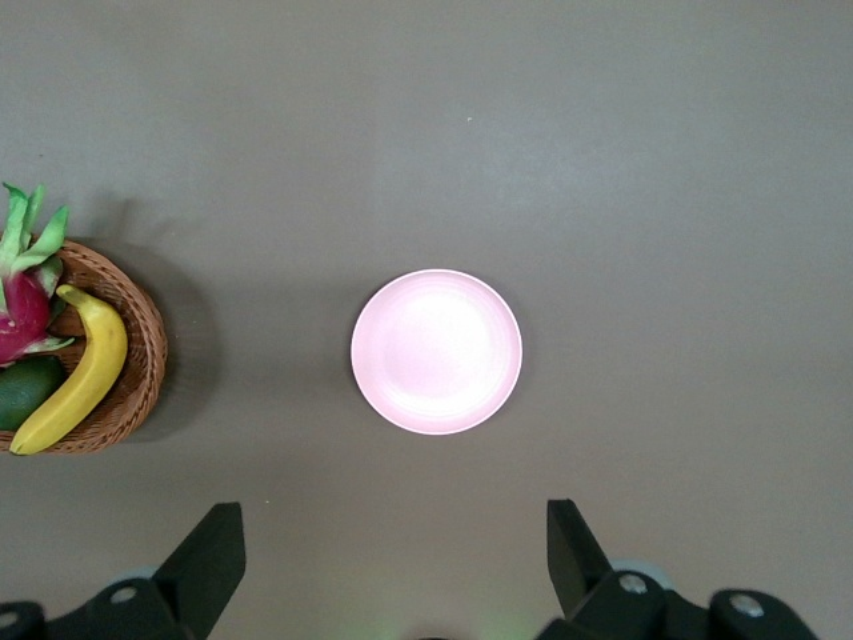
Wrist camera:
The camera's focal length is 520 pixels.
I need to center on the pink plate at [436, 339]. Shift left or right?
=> right
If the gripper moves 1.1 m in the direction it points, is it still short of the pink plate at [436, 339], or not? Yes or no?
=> no
